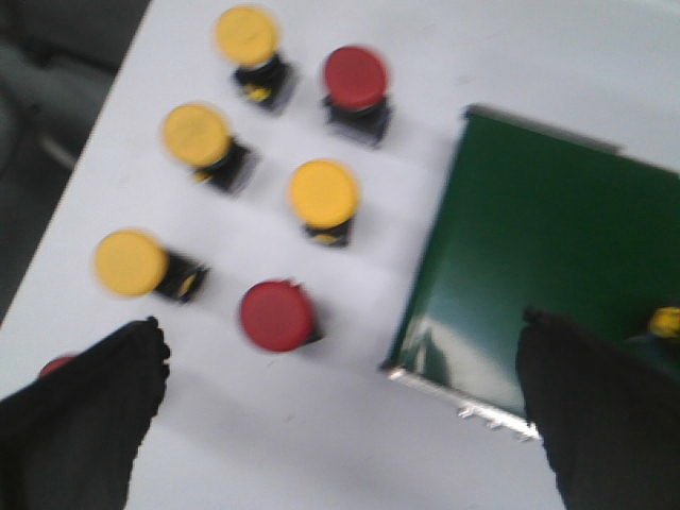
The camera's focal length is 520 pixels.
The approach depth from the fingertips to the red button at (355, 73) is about 0.201 m.
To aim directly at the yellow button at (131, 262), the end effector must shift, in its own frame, down.
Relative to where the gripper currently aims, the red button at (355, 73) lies 0.011 m to the right and 0.053 m up.
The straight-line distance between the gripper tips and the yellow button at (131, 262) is 0.192 m.
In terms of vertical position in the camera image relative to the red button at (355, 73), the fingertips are further down.
